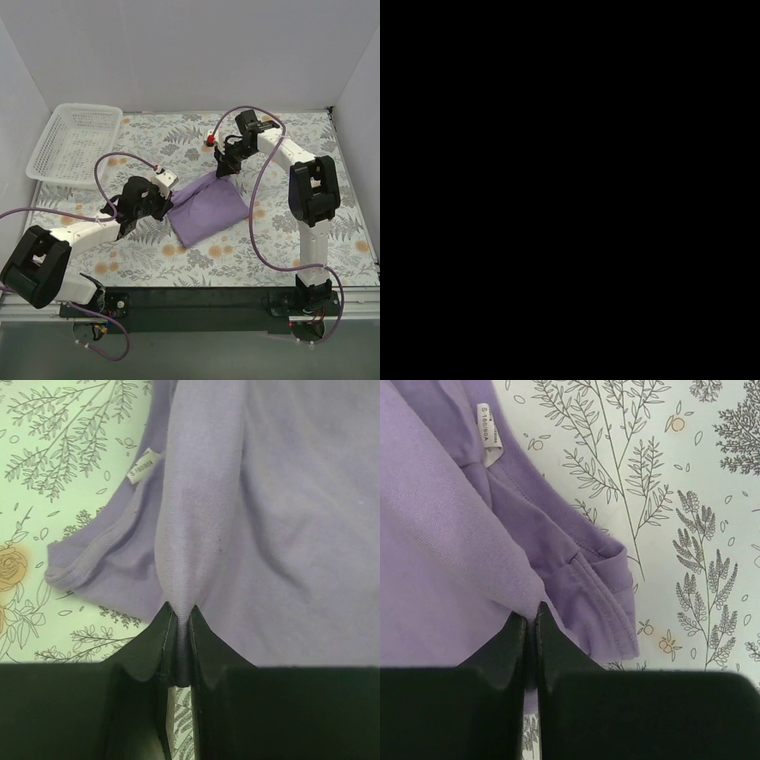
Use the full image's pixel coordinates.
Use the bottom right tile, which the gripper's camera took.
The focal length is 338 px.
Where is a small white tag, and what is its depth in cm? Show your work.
Location: (485, 425)
Endpoints: (484, 403), (495, 461)
Size in pixels = sqrt((495 - 484)**2 + (461 - 403)**2) = 59 px
True size ~ 3.5 cm
Depth = focal length * true size / size in pixels = 338 * 3.5 / 59 = 20.1 cm
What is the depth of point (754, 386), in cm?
18.9
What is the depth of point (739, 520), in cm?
19.5
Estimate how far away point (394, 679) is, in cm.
3.3
